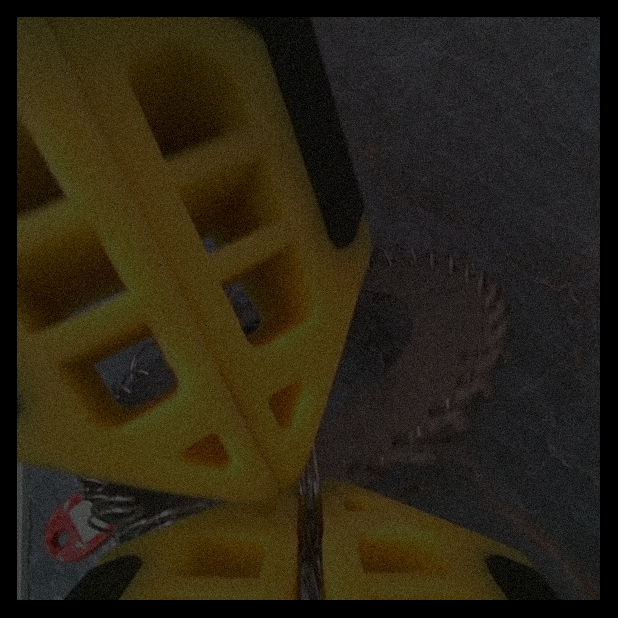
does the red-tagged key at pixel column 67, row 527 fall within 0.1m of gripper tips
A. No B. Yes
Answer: A.
